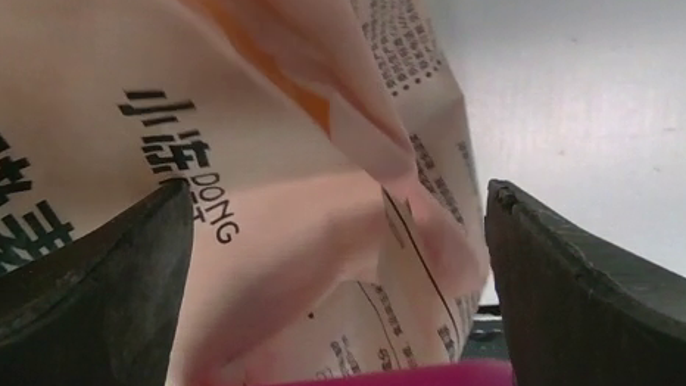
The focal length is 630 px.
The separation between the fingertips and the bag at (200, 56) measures fifty millimetres.
